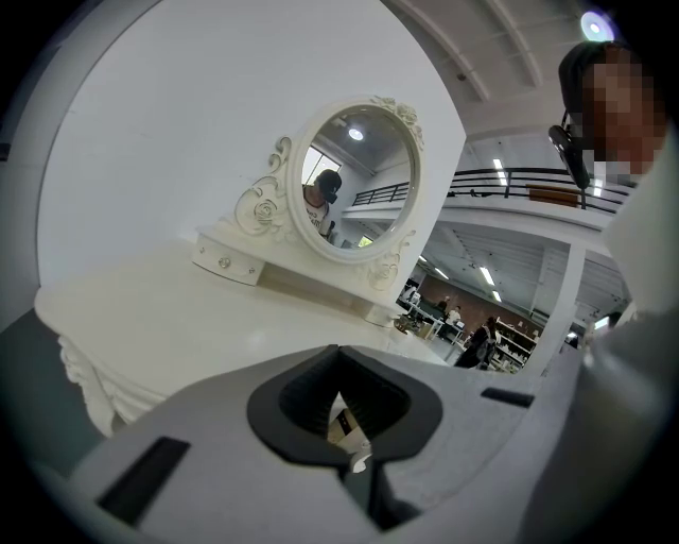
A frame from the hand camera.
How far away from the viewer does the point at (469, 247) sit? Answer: 331.4 centimeters
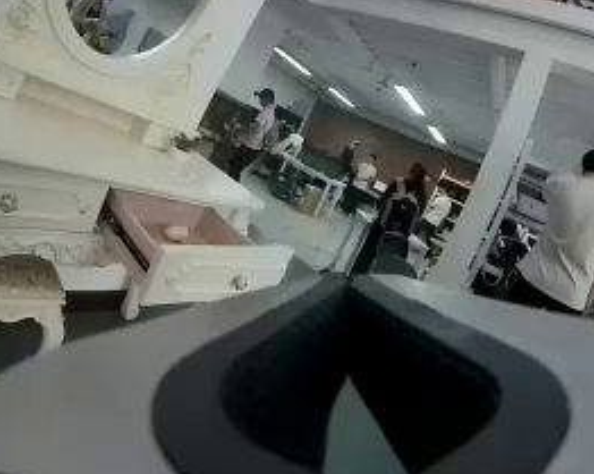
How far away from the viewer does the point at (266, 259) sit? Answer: 81.6 centimeters
